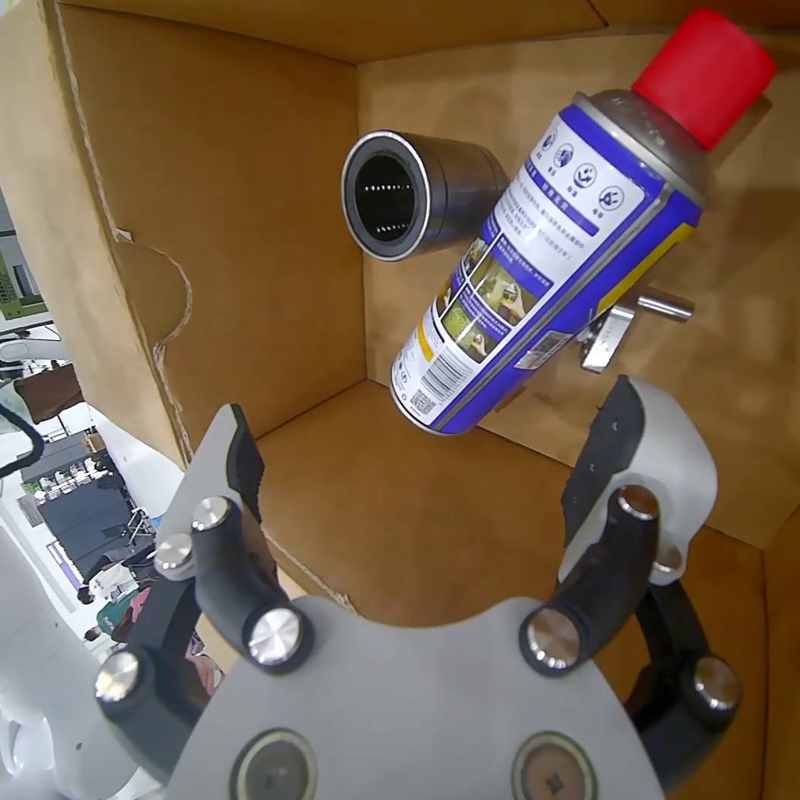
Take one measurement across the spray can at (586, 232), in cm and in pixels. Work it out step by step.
Actual span ≈ 5.9 cm
Edges: (512, 180), (643, 273)
Span in the image = √((643 - 512)² + (273 - 180)²) = 161 px
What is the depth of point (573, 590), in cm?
6.4
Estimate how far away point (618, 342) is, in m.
0.162
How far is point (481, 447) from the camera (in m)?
0.245
